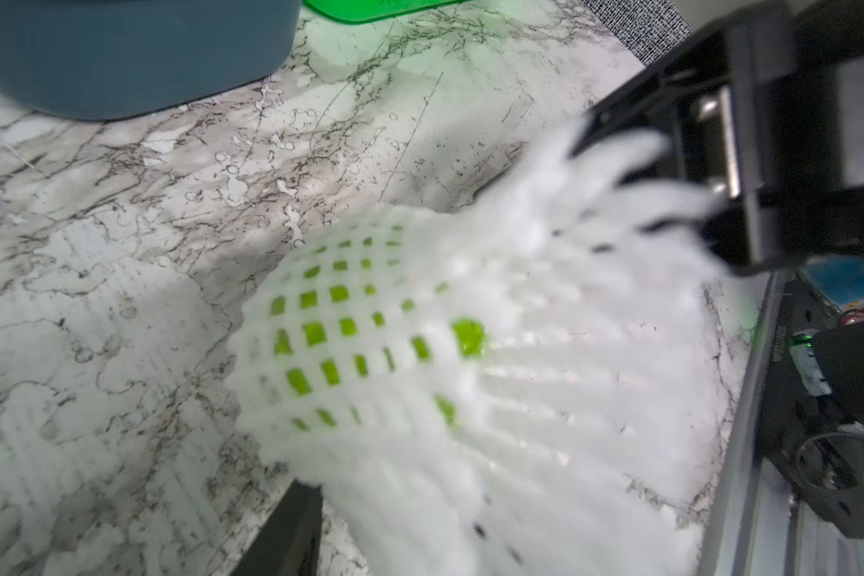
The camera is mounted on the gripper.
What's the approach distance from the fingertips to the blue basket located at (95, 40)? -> 7.9 cm from the fingertips.
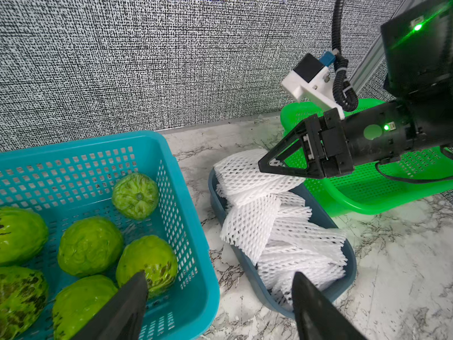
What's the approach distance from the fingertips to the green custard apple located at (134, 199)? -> 17.2 cm from the fingertips.
